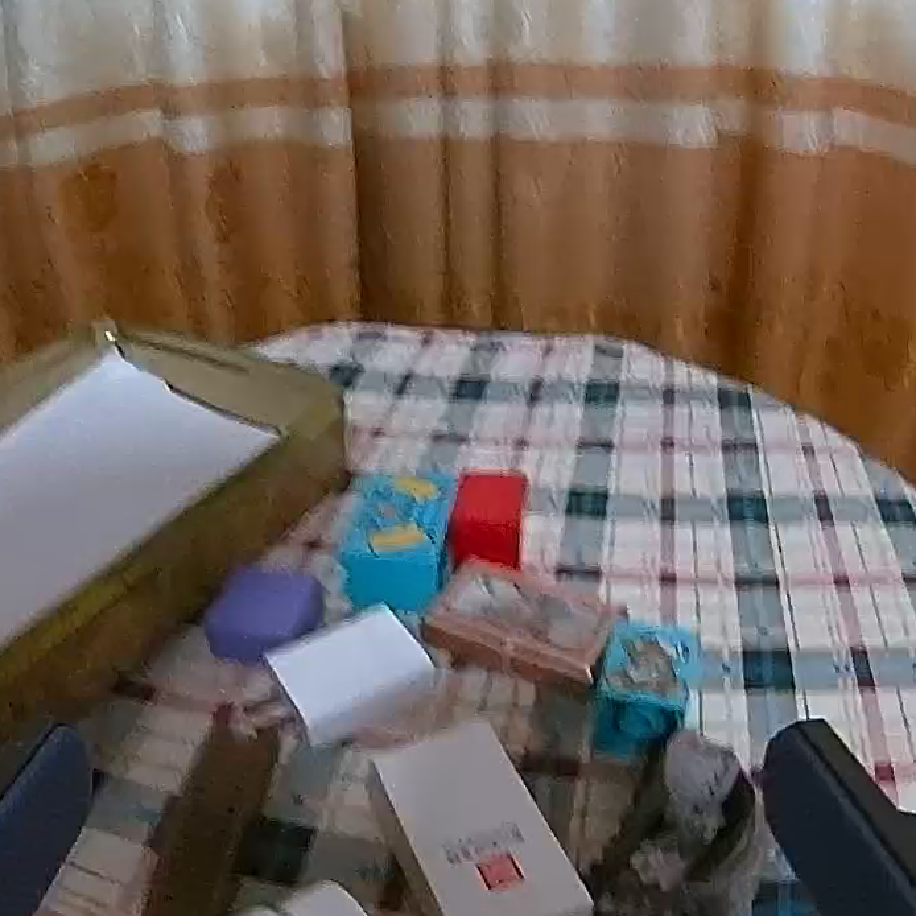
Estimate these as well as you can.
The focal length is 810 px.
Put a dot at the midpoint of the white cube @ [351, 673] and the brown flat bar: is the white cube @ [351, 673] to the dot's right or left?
right
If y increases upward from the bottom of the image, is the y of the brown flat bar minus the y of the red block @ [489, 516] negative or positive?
negative
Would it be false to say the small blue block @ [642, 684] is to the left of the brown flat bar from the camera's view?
yes
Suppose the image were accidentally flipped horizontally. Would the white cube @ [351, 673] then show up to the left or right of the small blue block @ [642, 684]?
right
